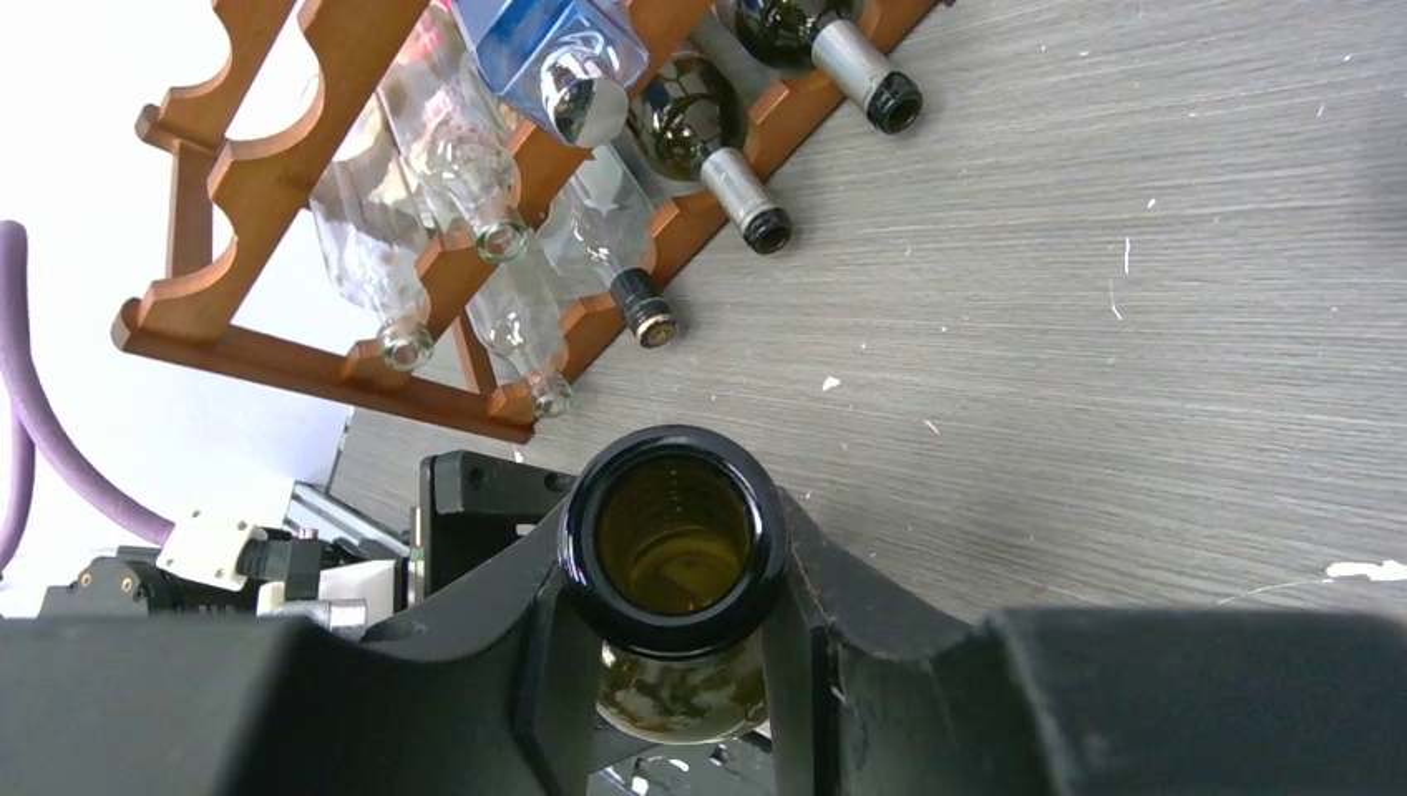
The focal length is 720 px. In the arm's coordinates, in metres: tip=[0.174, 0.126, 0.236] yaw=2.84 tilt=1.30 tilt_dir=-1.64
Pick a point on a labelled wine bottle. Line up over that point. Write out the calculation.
Labelled wine bottle: pixel (681, 629)
Going straight down, the gripper lands at: (1020, 580)
Gap right in the picture ~ 0.024 m (measured in the arm's xy plane; from this camera angle, the point appears left of the landing spot)
Gap up in the picture ~ -0.028 m
Picture right, in the arm's axes = (cos(yaw), sin(yaw)) = (cos(2.84), sin(2.84)) = (-0.955, 0.297)
Picture up, in the arm's axes = (-sin(yaw), cos(yaw)) = (-0.297, -0.955)
Move = gap right * picture right + gap up * picture up = 0.024 * (-0.955, 0.297) + (-0.028) * (-0.297, -0.955) = (-0.015, 0.034) m
Target = tip + move = (0.174, 0.126) + (-0.015, 0.034) = (0.159, 0.160) m
Length of the move = sqrt((-0.015)**2 + 0.034**2) = 0.037 m
Lined up before moving (within 0.02 m)? 0.037 >= 0.02, so no
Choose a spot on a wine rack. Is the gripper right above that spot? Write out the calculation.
Wine rack: pixel (251, 178)
Going straight down, the gripper lands at: (1020, 580)
Gap right in the picture ~ -0.245 m
Gap up in the picture ~ 0.184 m
Picture right, in the arm's axes = (cos(yaw), sin(yaw)) = (cos(2.84), sin(2.84)) = (-0.955, 0.297)
Picture up, in the arm's axes = (-sin(yaw), cos(yaw)) = (-0.297, -0.955)
Move = gap right * picture right + gap up * picture up = -0.245 * (-0.955, 0.297) + 0.184 * (-0.297, -0.955) = (0.179, -0.248) m
Target = tip + move = (0.174, 0.126) + (0.179, -0.248) = (0.353, -0.122) m
Length of the move = sqrt(0.179**2 + (-0.248)**2) = 0.306 m
Lined up (within 0.02 m)? 0.306 >= 0.02, so no
